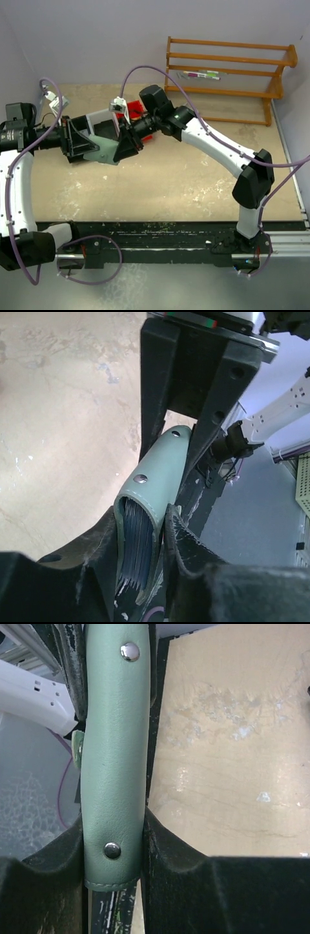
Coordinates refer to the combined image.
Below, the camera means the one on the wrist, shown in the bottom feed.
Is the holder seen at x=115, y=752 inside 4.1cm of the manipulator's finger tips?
No
